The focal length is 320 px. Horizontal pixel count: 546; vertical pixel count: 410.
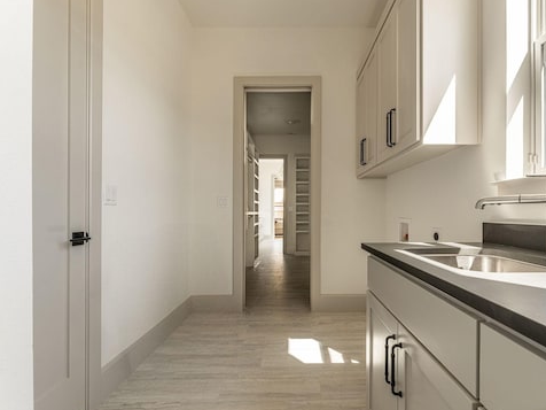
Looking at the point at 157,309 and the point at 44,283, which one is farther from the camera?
the point at 157,309

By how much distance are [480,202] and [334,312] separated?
2.16m

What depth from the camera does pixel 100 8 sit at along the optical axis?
1.80 meters

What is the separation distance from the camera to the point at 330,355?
2.19 metres

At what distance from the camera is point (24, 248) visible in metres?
0.73

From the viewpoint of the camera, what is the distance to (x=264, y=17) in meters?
3.06

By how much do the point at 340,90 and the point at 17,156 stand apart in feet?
9.55

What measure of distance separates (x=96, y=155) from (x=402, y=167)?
2.04 metres

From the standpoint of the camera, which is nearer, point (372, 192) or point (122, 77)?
point (122, 77)

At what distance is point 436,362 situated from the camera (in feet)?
2.41

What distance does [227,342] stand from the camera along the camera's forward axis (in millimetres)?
2493

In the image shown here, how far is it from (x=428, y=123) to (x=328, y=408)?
152 cm

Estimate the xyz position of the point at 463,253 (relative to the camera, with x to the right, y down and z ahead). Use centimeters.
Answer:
(76, 19, 118)

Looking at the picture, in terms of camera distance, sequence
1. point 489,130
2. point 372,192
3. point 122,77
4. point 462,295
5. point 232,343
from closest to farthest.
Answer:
point 462,295
point 489,130
point 122,77
point 232,343
point 372,192

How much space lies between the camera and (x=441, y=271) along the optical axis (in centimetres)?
76

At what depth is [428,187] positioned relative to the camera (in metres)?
2.06

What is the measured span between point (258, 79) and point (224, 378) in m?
2.61

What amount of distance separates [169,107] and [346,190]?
5.85 ft

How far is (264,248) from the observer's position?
27.7 feet

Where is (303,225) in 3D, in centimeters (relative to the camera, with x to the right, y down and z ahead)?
(75, 48, 740)

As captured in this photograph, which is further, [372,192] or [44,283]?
[372,192]

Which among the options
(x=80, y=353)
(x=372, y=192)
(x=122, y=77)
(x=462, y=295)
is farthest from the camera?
(x=372, y=192)

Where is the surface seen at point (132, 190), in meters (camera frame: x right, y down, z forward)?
(-0.87, -0.10, 2.15)
